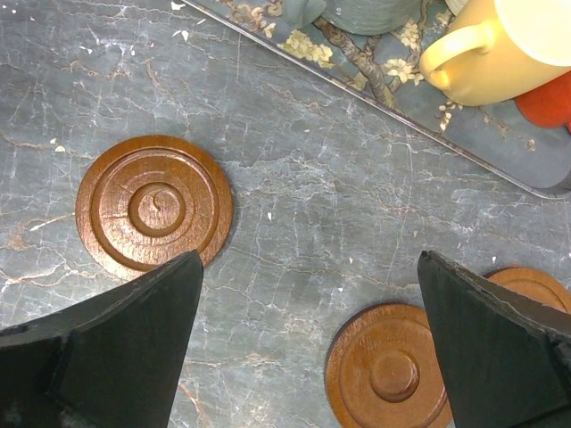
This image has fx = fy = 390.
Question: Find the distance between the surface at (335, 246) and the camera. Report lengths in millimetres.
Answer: Roughly 303 mm from the viewpoint.

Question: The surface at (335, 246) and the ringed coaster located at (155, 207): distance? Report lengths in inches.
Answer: roughly 5.5 in

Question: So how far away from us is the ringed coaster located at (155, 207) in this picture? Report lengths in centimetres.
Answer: Roughly 29.1 cm.

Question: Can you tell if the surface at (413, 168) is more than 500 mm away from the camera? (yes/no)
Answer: no

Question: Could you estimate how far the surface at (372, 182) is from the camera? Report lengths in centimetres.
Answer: Estimated at 31.0 cm.

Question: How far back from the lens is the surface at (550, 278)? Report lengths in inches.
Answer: Depth: 11.9 in.

